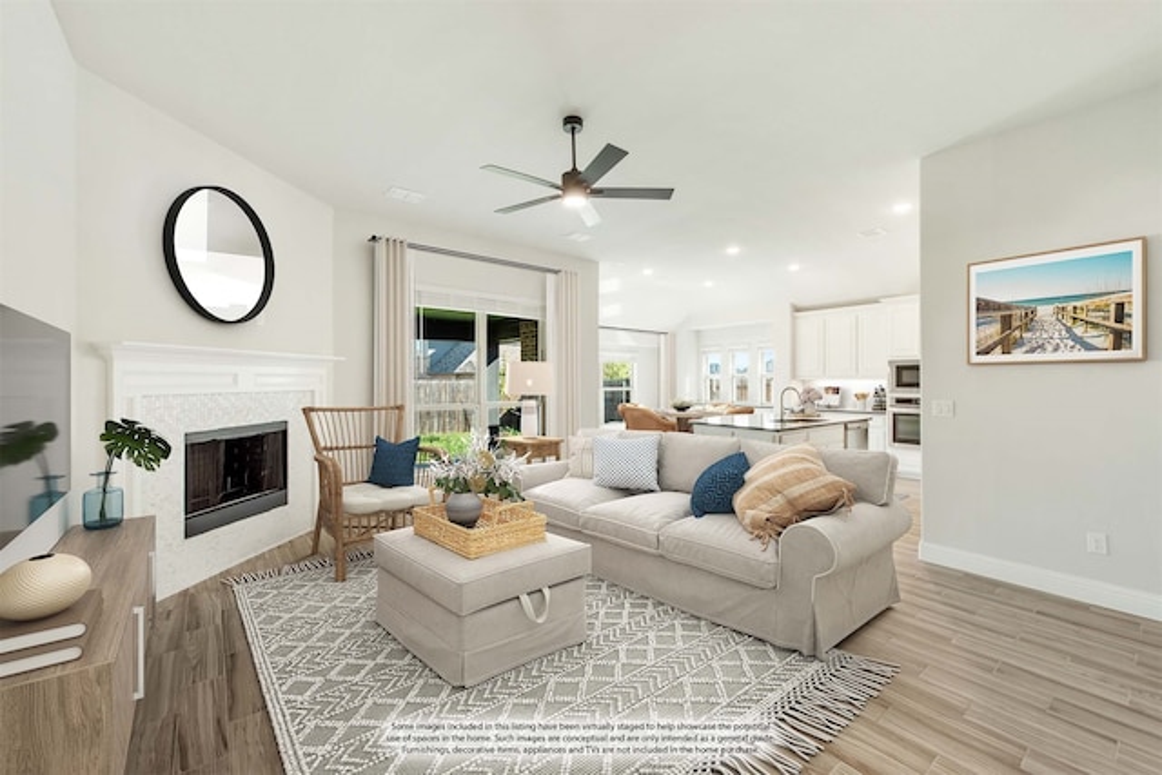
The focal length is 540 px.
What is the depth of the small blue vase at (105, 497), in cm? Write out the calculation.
Edges: (103, 471), (103, 529)
True size ≈ 25.8 cm
Size in the image = 529 - 471 = 58 px
Distance = focal length * true size / size in the image = 540 * 25.8 / 58 = 240.2 cm
